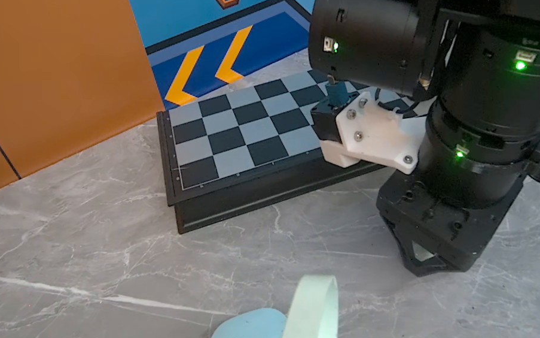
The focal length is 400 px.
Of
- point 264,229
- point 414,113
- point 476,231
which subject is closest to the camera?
point 476,231

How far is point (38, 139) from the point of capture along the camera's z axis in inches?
20.16

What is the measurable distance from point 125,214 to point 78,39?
21.3 centimetres

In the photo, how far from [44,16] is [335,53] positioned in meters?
0.391

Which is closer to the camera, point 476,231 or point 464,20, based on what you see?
point 464,20

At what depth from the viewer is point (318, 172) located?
40.6cm

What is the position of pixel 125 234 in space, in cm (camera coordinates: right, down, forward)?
(-14.3, 6.1, 40.3)

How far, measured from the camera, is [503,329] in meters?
0.285

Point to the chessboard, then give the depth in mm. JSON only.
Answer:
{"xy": [238, 136], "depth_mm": 430}

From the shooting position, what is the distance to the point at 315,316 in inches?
3.77

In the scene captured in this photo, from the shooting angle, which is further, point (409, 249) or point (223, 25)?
point (223, 25)

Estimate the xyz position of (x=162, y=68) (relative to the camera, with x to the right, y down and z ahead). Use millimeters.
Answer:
(-148, -131, 560)

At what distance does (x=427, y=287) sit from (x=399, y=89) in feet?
0.577

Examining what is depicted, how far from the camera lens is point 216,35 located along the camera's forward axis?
23.00 inches

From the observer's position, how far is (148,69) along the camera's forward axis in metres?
0.549

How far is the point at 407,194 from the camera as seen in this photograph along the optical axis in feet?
0.827

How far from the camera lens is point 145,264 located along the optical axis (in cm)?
37.3

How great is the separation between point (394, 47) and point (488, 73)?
0.044 m
